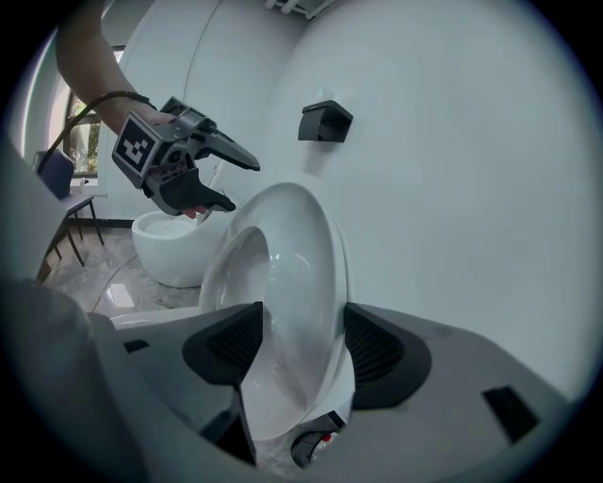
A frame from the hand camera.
Point (215, 216) has a depth from the camera of 68 centimetres.
Along the camera's viewing axis, point (271, 169) is 89 centimetres out.
Comparing point (287, 138) and point (373, 190), the more distant object is point (287, 138).
The direct distance between point (373, 190) and point (358, 110) works out to 31 centimetres.
